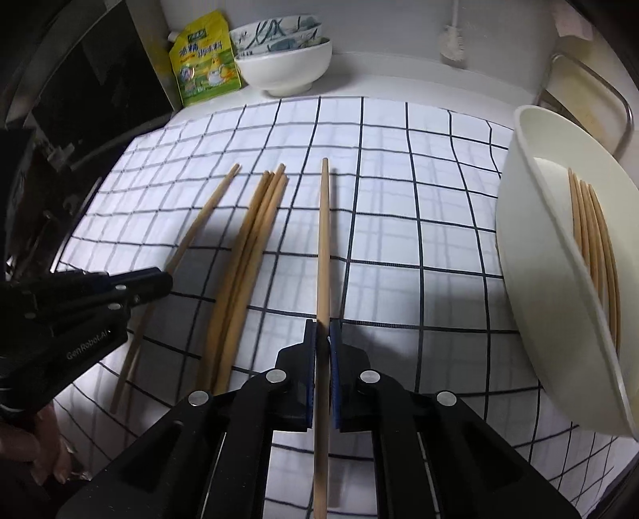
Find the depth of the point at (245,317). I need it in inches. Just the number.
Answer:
5.7
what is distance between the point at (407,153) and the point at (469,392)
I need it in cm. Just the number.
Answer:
19.6
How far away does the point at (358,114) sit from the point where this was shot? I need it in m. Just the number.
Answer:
0.216
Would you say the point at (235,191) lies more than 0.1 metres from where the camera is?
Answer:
yep
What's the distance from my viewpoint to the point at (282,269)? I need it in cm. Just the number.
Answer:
15.7
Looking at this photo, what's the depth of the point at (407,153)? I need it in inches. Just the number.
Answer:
7.7
